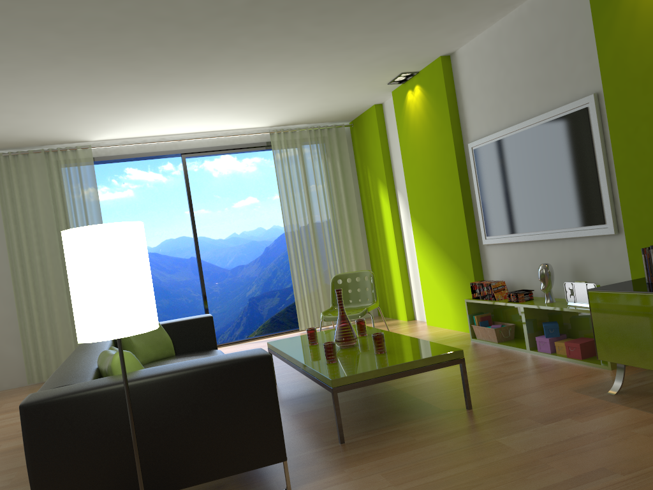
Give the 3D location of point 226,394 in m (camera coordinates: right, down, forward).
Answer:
(-0.42, 0.64, 2.41)

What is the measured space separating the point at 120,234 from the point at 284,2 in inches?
90.8

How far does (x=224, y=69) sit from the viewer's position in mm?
4727

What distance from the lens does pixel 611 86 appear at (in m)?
3.49

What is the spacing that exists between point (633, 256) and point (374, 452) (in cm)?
205

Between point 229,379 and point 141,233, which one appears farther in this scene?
point 229,379

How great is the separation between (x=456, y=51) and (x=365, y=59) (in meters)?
0.88

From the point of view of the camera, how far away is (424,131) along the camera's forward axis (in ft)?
18.9

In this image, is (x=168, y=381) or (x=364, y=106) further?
(x=364, y=106)

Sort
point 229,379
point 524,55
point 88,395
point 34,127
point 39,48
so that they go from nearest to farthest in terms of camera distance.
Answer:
point 88,395, point 229,379, point 39,48, point 524,55, point 34,127

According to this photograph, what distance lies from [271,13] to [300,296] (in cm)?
405

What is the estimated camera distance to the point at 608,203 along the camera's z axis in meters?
3.73

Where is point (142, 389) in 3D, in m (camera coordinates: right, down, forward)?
(-0.75, 0.59, 2.31)

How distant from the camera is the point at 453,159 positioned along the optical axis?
5317 mm

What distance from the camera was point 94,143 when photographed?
21.8 feet

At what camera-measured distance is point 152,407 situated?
2316mm

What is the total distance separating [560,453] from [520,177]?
258cm

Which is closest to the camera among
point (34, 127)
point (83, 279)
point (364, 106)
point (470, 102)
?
point (83, 279)

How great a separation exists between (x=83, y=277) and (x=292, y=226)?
532 centimetres

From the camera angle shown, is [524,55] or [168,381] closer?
[168,381]

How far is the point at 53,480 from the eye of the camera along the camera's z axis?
7.20 feet

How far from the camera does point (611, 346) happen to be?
10.2 ft

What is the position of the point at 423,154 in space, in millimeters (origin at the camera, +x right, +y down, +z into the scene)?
(999, -939, 5845)
